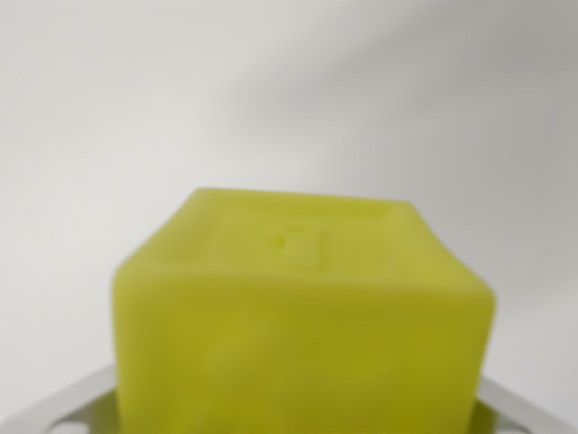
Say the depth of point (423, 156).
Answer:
Along the camera's viewing axis, point (423, 156) is 31.7 cm out.
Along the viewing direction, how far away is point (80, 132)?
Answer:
The z-distance from the camera to point (80, 132) is 31.5 cm.
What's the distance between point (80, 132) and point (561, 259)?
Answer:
Point (561, 259) lies at a distance from point (80, 132) of about 35.5 cm.
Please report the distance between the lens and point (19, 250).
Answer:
In camera coordinates, point (19, 250) has a depth of 34.2 cm.
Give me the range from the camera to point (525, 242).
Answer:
From the lens, point (525, 242) is about 33.6 cm away.
